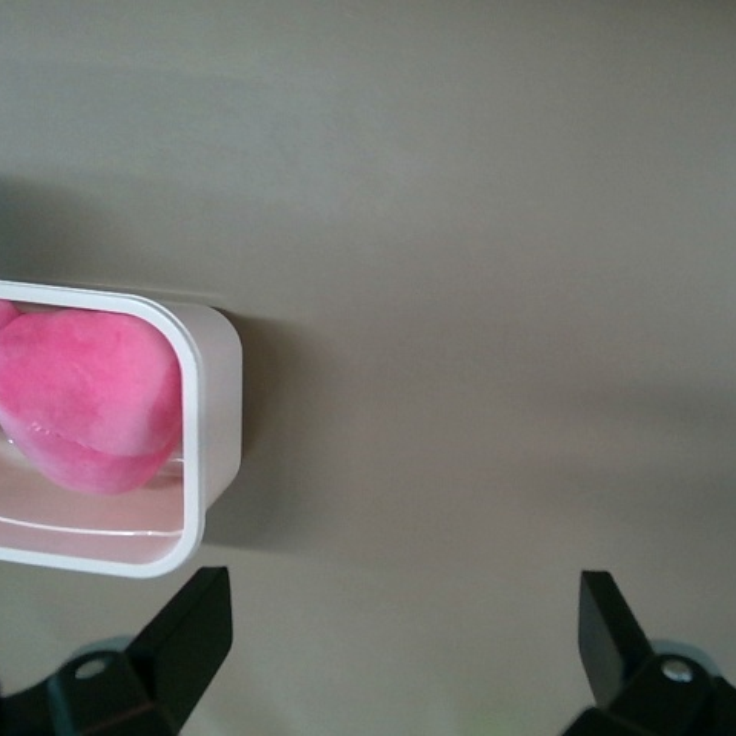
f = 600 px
Query: What side-to-side motion aligns the claw with the tub at <189, 445> (millimeters)? A rough figure will do.
Result: 187 left
Query: How far off is the plush at <82, 399> from the hand's fingertips (millimeters)? A rough figure will do. Digits only.
Result: 415
Query: find the forward offset of the tub at <189, 445> from the fingertips along the gripper's pointing direction
(in millimeters) A rough figure will do. Digits only.
Result: 289
